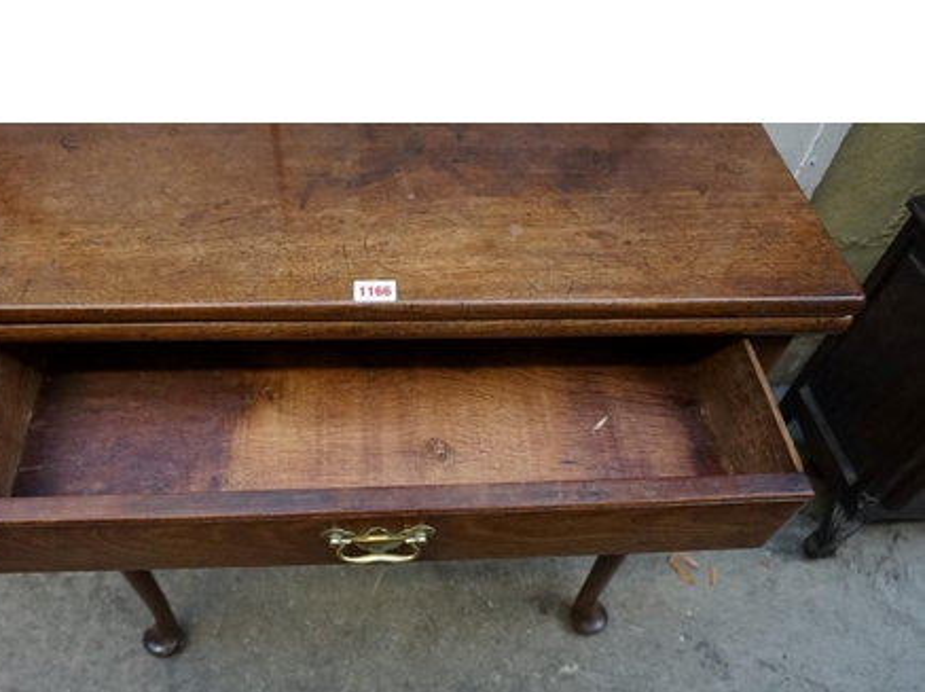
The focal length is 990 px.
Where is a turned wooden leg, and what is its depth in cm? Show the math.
Position in the image: (161, 614)
Edges: (140, 572), (170, 654)
Size in the image = √((170 - 140)² + (654 - 572)²) = 87 px
True size ≈ 8.9 cm
Depth = focal length × true size / size in the image = 990 × 8.9 / 87 = 101.3 cm
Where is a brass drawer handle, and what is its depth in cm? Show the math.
Position in the image: (379, 544)
Edges: (320, 536), (434, 534)
Size in the image = √((434 - 320)² + (536 - 534)²) = 114 px
True size ≈ 8.1 cm
Depth = focal length × true size / size in the image = 990 × 8.1 / 114 = 70.3 cm
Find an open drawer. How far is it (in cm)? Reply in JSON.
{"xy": [358, 453], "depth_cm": 79.7}
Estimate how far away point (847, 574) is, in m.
1.112
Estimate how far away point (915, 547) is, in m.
1.139
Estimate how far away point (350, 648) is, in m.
1.051
